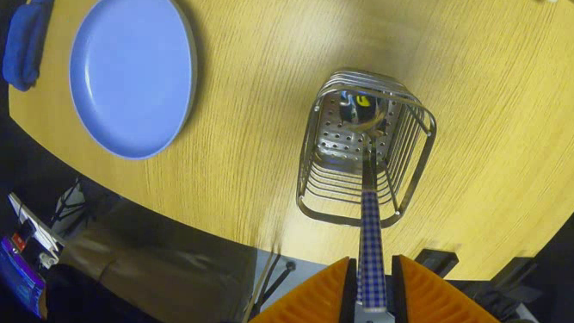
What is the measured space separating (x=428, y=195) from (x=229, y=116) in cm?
23.0

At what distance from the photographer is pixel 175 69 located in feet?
0.852

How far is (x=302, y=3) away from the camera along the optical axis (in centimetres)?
21.3

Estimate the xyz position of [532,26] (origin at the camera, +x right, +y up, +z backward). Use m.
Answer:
(0.218, 0.152, -0.160)

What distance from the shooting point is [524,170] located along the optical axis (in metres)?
0.233

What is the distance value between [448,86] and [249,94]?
0.609 ft

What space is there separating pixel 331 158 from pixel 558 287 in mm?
734

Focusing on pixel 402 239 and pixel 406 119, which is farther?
pixel 402 239

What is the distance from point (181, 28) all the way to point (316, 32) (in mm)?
134

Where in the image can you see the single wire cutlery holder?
(366,147)

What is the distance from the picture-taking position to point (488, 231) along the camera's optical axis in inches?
11.19

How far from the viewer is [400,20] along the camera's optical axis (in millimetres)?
199

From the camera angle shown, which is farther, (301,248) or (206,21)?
(301,248)

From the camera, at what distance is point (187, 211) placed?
0.353 meters

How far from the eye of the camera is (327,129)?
10.18 inches

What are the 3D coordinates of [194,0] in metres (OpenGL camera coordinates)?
(-0.109, 0.175, -0.230)

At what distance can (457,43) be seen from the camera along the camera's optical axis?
0.637 feet

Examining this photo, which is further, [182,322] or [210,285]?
[210,285]

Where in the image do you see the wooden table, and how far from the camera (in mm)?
(354, 2), 202 mm
